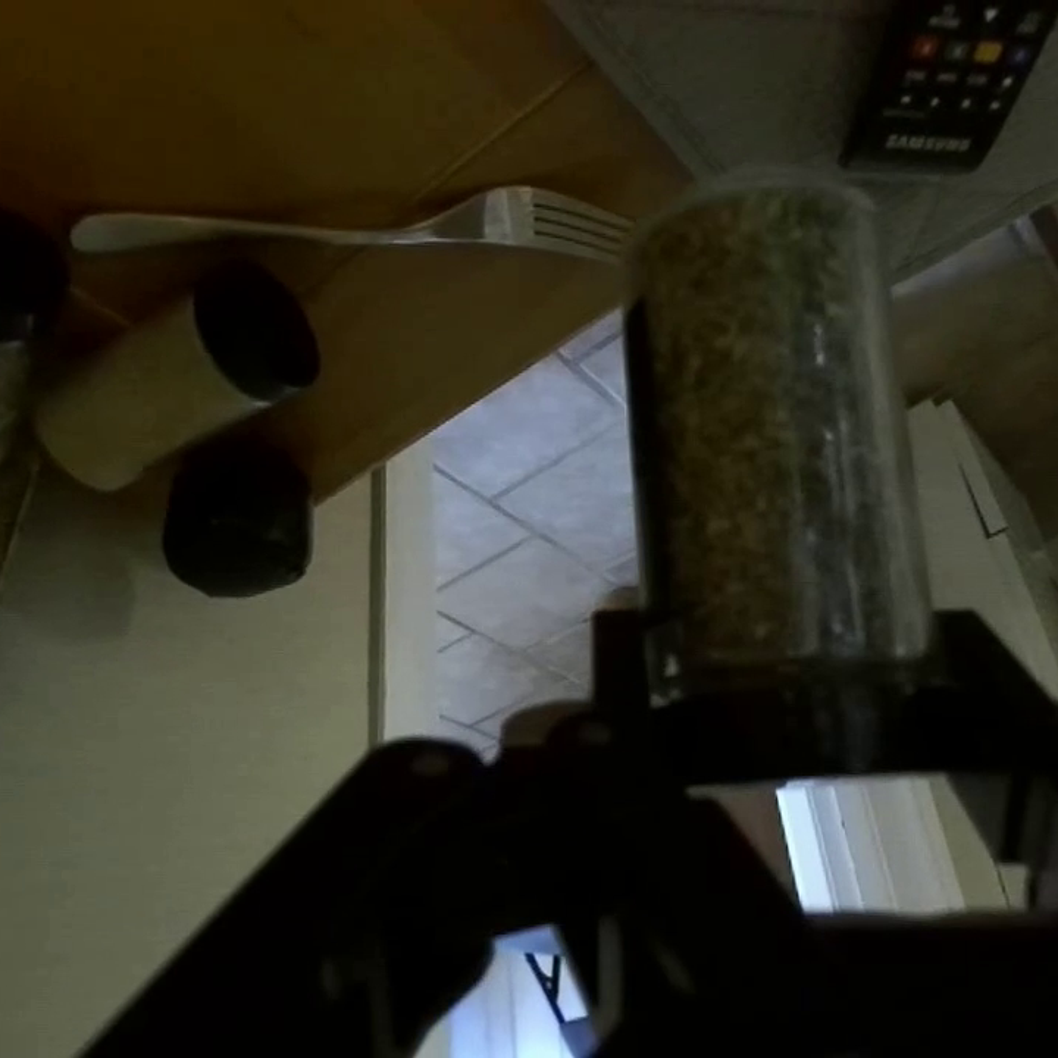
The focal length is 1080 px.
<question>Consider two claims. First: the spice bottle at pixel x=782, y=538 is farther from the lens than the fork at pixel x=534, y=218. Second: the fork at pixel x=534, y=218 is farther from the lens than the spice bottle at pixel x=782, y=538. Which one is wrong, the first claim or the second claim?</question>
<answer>the first claim</answer>
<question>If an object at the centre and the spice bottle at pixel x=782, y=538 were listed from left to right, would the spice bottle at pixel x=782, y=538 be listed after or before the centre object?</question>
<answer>after</answer>
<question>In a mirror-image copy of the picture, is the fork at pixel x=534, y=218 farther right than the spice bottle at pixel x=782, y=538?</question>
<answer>yes</answer>
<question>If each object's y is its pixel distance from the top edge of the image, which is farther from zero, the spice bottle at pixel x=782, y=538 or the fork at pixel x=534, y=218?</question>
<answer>the spice bottle</answer>
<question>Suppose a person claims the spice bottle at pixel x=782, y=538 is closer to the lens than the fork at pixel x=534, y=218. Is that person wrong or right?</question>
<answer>right</answer>
